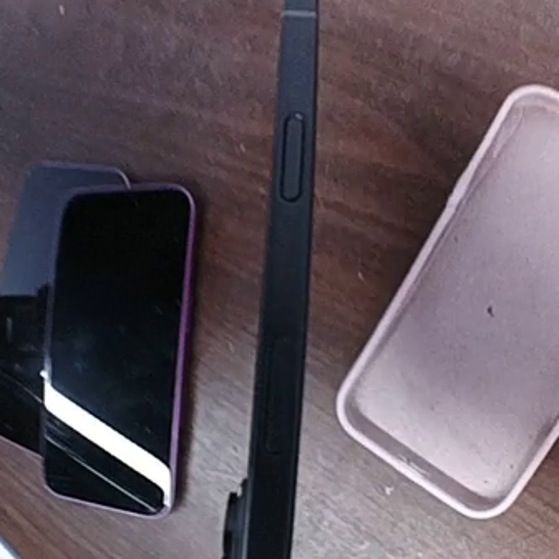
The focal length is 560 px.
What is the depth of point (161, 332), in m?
0.238
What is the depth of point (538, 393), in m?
0.182
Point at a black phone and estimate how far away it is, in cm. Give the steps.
Location: (120, 307)
Opposite edges: (104, 507), (128, 189)
Size in the image = √((128 - 104)² + (507 - 189)²) = 319 px
True size ≈ 14.5 cm
Distance from the camera = focal length · true size / size in the image = 560 · 14.5 / 319 = 25.5 cm
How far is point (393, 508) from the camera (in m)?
0.203
